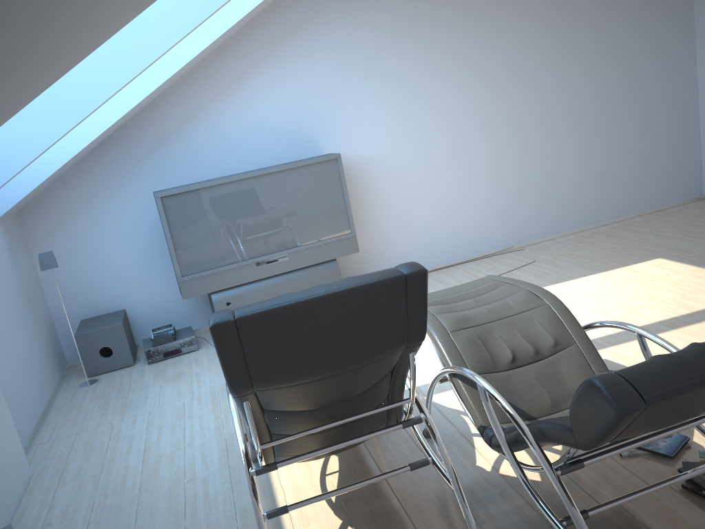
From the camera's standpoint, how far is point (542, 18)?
20.8 ft

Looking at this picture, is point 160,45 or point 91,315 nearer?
point 160,45

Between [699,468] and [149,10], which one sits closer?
[699,468]

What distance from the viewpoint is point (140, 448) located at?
3.88m

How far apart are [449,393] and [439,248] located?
290 centimetres

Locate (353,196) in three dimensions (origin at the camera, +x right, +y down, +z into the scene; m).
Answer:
(0.01, -0.68, 6.16)

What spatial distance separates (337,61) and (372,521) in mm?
4400

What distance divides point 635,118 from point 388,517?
579 cm

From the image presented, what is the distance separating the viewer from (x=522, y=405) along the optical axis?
2746 mm

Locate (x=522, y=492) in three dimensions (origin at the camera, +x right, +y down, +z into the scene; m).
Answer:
(0.77, 1.03, 2.77)

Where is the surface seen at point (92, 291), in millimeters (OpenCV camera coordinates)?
(-2411, 246, 5663)

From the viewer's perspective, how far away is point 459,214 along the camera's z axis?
256 inches

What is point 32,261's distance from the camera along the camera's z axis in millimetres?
5440

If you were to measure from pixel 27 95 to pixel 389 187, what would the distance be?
14.4 feet

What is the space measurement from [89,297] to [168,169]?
4.59 ft

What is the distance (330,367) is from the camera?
2131 mm

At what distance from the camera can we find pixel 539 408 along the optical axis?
2.74 metres

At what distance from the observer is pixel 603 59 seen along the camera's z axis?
6611mm

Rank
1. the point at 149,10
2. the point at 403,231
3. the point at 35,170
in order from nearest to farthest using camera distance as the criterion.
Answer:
the point at 149,10
the point at 35,170
the point at 403,231

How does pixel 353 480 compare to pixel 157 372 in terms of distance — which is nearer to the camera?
pixel 353 480

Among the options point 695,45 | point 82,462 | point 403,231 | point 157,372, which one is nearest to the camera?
point 82,462

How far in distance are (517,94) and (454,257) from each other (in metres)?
1.83

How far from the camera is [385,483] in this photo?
3024mm
